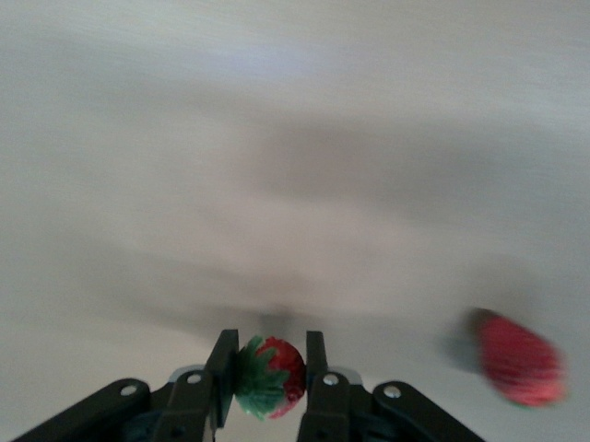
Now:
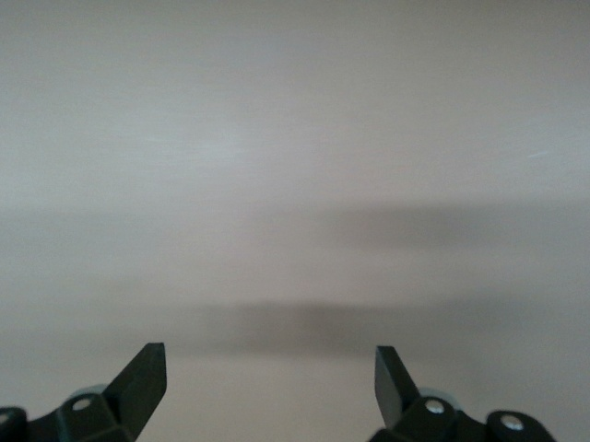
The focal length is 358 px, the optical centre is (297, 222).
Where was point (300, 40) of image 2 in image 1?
out of view
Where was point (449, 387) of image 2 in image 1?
[16, 287]
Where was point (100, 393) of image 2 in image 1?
on the gripper
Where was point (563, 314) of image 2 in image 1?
[156, 221]
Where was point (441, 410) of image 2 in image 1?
on the gripper
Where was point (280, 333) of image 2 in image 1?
out of view
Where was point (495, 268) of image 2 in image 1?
[58, 132]
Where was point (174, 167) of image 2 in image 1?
out of view
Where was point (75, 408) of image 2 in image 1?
on the gripper
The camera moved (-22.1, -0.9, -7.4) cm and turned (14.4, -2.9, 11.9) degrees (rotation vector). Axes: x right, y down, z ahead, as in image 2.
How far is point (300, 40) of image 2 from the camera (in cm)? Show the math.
Same point in image 1: out of view, so can't triangulate
Depth: about 22.3 cm
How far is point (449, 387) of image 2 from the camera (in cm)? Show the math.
Same point in image 1: (16, 287)
Lens distortion: small
Corrected for the turn = (16, 287) rotated by (-14.4, 2.9, -11.9) degrees = (47, 442)
Parallax in x = 47 - 449 = -402 px
Pixels from centre = 47 - 297 = -250 px
Depth = (focal length * move right - pixels from centre * move ahead) / parallax = (358 * (-22.1) - (-250) * (-7.4)) / (-402) = (-7911.8 - 1850) / (-402) = -9761.8 / (-402) = 24.3 cm
